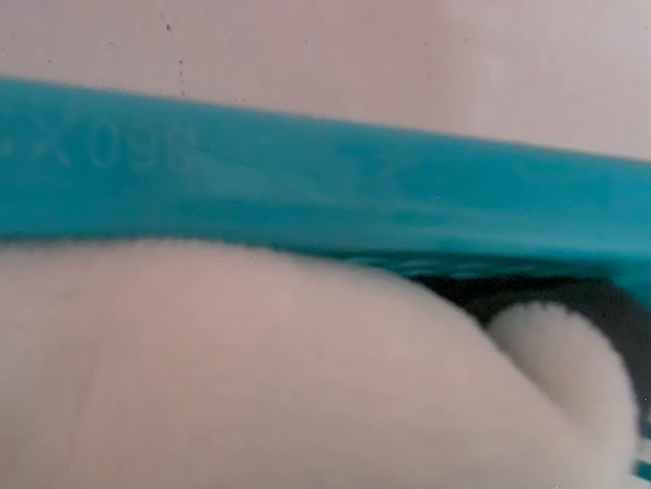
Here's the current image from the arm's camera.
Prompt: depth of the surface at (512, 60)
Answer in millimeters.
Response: 211

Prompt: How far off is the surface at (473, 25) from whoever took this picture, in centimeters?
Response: 20.2

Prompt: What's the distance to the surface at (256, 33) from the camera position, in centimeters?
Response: 16.0

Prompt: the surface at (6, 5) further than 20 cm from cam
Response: No.

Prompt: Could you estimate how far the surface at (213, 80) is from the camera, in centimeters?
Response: 15.4

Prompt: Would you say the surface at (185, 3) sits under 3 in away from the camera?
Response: No.

